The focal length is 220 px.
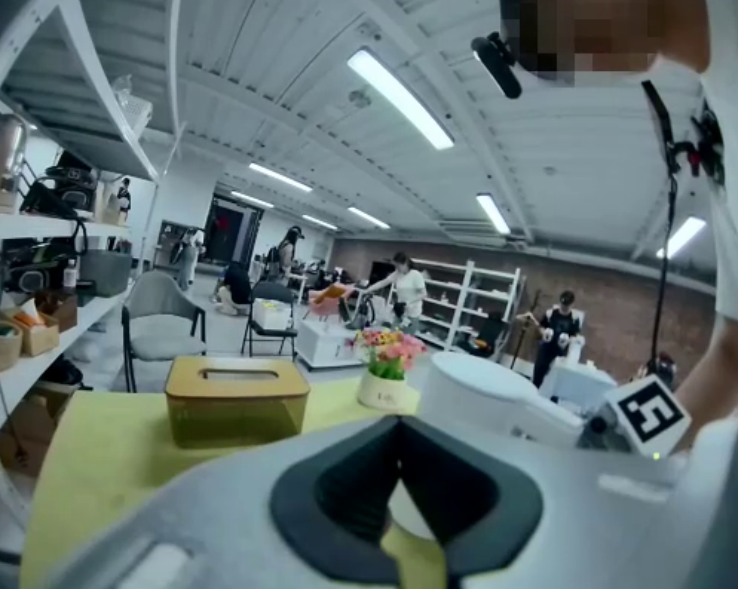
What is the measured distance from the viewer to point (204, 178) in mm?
4181

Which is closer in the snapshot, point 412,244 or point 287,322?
point 287,322

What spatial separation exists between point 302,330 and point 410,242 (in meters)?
4.245

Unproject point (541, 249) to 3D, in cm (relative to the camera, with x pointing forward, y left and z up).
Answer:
(358.0, -329.0, 91.0)

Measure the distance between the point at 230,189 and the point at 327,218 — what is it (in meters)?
2.429

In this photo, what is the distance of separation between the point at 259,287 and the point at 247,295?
4.437 feet

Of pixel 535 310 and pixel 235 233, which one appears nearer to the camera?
pixel 535 310

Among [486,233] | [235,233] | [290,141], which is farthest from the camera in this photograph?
[235,233]

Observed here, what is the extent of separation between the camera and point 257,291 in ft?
7.223

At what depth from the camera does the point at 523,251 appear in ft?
12.771

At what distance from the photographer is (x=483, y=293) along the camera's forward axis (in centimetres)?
412.1

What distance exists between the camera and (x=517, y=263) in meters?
4.053

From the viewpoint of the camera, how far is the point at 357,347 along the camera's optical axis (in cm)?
55.6

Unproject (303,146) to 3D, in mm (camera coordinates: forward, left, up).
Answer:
(3238, 1081, 2385)

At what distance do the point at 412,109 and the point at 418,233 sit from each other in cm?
384.3

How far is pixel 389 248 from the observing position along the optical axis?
5715 mm

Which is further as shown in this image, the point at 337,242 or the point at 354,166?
the point at 337,242

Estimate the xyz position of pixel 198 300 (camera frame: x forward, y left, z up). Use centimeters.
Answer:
(360.4, 309.6, -7.4)

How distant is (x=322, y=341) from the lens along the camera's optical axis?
222.3cm

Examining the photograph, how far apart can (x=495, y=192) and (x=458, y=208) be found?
1.090 meters

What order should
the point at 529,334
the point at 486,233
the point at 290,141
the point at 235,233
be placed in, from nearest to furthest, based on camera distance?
the point at 290,141 → the point at 529,334 → the point at 486,233 → the point at 235,233

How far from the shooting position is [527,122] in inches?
60.05

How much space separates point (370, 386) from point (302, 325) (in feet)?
6.733
